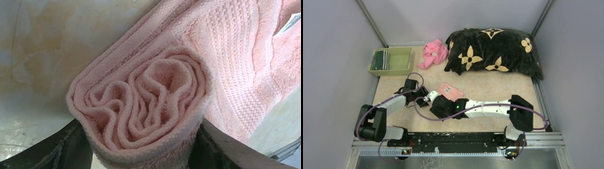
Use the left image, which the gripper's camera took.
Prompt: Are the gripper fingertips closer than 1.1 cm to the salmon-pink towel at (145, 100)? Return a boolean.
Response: False

